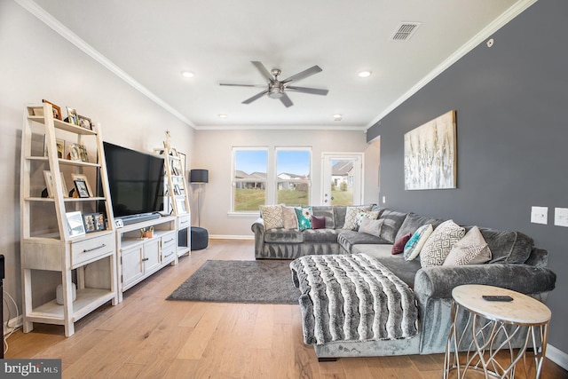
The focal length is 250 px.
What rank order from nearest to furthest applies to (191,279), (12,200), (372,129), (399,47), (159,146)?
(12,200) → (399,47) → (191,279) → (159,146) → (372,129)

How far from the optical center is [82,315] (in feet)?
6.76

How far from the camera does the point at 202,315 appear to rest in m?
2.30

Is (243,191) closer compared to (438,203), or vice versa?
(438,203)

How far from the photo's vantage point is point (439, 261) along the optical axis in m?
2.09

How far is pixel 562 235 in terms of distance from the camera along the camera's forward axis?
5.46 feet

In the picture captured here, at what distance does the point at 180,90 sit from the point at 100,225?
90.5 inches

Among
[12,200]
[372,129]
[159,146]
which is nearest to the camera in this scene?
[12,200]

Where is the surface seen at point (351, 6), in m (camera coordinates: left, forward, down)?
(-0.54, 2.01, -1.49)

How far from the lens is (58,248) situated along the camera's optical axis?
1934mm

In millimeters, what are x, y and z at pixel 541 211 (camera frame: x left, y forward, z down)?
(-1868, 1793, 161)

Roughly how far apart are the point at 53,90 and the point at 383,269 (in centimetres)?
343

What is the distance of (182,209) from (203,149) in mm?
2070

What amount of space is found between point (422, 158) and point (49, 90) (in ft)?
13.7

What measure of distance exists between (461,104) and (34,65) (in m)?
4.07

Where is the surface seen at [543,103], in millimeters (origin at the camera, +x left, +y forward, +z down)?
(-1885, 1797, -625)

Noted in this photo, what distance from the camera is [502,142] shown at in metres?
2.13

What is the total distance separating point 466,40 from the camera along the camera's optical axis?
243 centimetres

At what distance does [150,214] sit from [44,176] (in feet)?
4.98

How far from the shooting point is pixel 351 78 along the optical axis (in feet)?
10.9

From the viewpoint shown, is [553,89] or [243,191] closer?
[553,89]

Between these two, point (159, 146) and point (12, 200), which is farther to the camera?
point (159, 146)

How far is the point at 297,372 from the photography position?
1.59m
